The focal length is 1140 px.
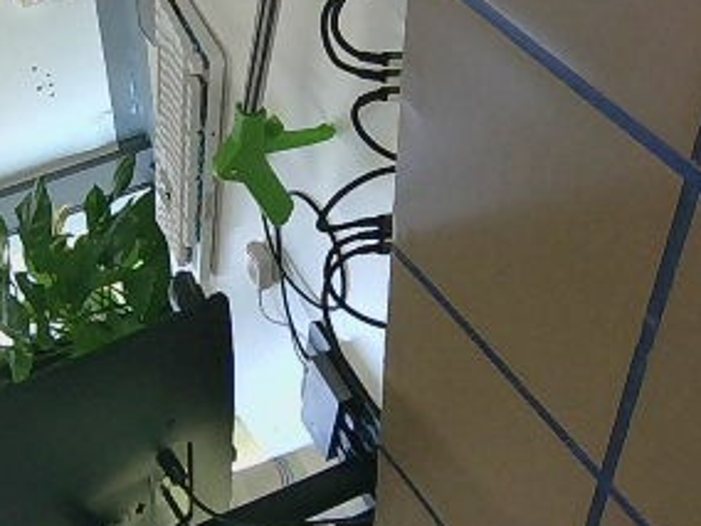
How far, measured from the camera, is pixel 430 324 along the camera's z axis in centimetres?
83.4

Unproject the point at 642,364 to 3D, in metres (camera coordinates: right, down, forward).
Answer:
(0.158, 0.054, 0.620)

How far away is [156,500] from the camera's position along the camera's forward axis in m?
1.160

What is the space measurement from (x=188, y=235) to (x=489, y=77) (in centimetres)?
86.0

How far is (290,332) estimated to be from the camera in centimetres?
129.5

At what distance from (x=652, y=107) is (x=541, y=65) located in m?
0.081

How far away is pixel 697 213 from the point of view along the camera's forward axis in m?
0.536

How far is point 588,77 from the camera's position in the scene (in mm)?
569

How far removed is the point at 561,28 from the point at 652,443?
236 mm

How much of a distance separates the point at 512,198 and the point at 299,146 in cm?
36.9

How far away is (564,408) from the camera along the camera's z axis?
71.1cm

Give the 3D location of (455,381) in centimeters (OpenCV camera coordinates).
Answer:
(7.6, 8.6, 83.1)

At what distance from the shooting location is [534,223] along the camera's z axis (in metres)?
0.662

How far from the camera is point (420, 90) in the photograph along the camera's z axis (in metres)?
0.720

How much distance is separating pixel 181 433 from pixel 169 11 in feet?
1.505

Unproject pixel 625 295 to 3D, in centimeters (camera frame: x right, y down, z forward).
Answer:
(14.6, 1.7, 60.9)

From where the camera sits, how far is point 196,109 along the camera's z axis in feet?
4.163
